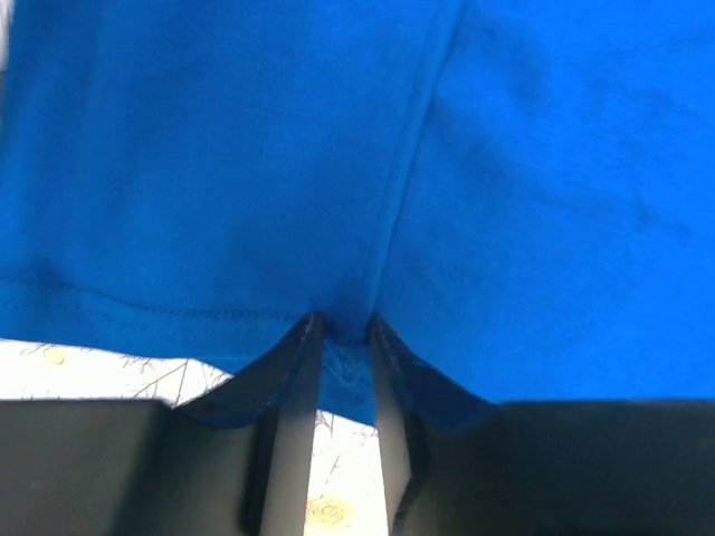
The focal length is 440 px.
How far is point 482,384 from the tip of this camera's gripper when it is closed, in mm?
57

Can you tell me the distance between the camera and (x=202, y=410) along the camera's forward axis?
0.249 ft

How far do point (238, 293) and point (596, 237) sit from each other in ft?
0.369

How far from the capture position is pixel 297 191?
0.411 feet

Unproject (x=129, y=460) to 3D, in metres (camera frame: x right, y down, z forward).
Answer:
(-0.016, 0.013, 0.031)

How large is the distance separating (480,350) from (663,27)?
0.104 m

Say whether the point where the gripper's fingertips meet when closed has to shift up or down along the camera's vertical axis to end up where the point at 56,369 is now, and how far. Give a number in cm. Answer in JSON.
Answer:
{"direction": "down", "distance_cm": 2.0}

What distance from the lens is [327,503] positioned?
204mm

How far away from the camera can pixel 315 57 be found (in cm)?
10.9

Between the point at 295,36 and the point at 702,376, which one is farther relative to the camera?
the point at 702,376

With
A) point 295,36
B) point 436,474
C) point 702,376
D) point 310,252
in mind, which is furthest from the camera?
point 702,376

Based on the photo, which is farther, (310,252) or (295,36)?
(310,252)

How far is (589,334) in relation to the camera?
14.9 cm

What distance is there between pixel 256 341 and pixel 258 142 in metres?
0.064

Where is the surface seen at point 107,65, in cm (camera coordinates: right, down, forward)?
(-6.1, -5.2, 10.9)

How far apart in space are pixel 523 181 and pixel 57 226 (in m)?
0.136

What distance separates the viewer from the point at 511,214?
0.130 metres

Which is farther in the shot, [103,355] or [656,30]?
[103,355]

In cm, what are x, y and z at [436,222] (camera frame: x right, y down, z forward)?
(2.6, -1.5, 13.1)

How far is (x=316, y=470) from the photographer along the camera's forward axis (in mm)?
192

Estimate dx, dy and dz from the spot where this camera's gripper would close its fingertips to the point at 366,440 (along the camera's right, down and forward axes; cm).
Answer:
(0.9, 5.2, 3.1)

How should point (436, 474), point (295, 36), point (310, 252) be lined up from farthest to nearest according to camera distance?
point (310, 252), point (295, 36), point (436, 474)

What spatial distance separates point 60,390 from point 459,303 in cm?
16.0

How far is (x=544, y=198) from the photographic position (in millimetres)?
127

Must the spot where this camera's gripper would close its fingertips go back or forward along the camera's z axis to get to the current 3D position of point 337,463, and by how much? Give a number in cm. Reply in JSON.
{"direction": "forward", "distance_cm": 4.0}

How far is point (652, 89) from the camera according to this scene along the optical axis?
114 millimetres

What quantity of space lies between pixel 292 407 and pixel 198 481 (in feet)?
0.126
